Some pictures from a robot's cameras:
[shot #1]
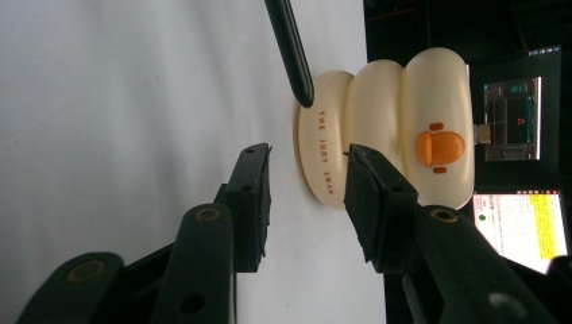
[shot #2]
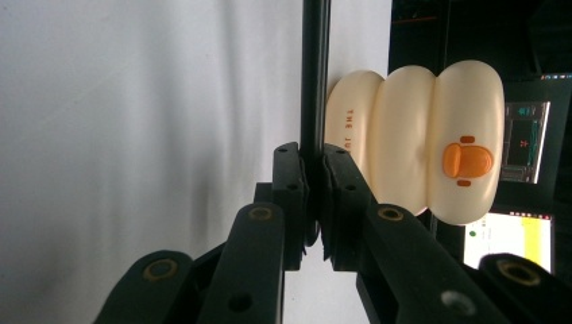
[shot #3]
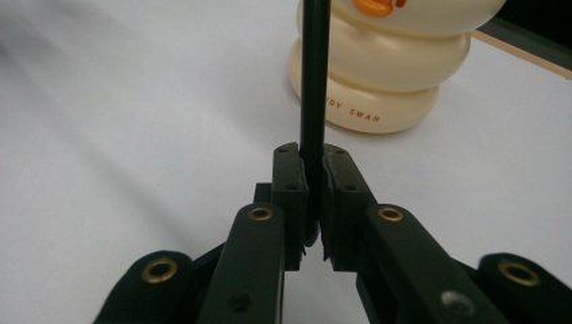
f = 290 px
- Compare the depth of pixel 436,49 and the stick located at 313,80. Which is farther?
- pixel 436,49
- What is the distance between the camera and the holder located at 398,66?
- about 0.144 m
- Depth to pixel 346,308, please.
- about 0.120 m
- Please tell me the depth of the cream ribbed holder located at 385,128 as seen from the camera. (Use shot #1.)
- about 0.158 m
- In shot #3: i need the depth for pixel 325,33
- about 0.067 m
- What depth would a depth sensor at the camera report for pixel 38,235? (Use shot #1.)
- about 0.070 m
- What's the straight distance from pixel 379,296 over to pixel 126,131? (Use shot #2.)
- about 0.074 m
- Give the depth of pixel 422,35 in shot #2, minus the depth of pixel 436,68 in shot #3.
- 1.546 m
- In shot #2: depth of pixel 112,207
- about 0.075 m
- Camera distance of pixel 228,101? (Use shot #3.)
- about 0.189 m
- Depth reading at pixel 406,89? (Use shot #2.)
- about 0.169 m
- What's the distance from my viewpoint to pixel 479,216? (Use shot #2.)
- about 0.166 m
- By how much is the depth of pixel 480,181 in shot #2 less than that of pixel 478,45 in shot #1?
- 1.739 m
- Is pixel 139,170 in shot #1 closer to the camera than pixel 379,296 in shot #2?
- no
